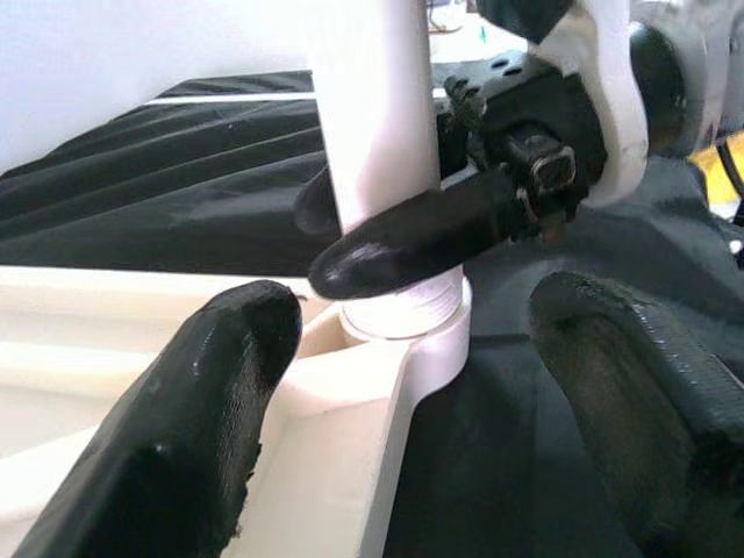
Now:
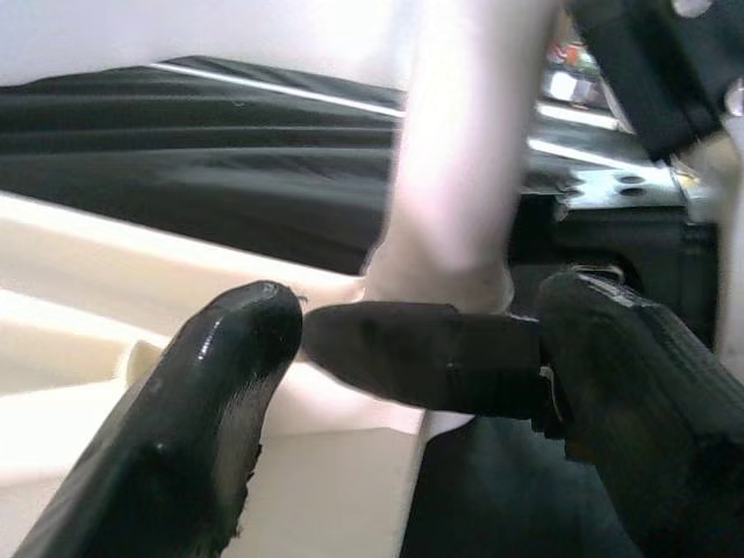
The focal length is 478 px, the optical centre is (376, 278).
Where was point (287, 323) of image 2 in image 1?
on the gripper
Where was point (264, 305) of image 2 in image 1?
on the gripper
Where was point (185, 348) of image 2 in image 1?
on the gripper
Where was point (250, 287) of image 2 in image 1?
on the gripper
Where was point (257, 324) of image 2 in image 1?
on the gripper
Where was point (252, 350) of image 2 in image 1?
on the gripper
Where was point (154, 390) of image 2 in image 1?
on the gripper
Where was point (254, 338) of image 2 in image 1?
on the gripper
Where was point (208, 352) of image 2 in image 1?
on the gripper
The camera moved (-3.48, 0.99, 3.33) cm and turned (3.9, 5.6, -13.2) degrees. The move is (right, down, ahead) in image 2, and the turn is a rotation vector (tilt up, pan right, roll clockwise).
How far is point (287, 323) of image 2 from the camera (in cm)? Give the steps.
Same point in image 1: it moves with the camera, so can't triangulate
Estimated depth ≈ 9.8 cm
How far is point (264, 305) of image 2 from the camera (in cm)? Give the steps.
Same point in image 1: it moves with the camera, so can't triangulate
Estimated depth ≈ 8.8 cm
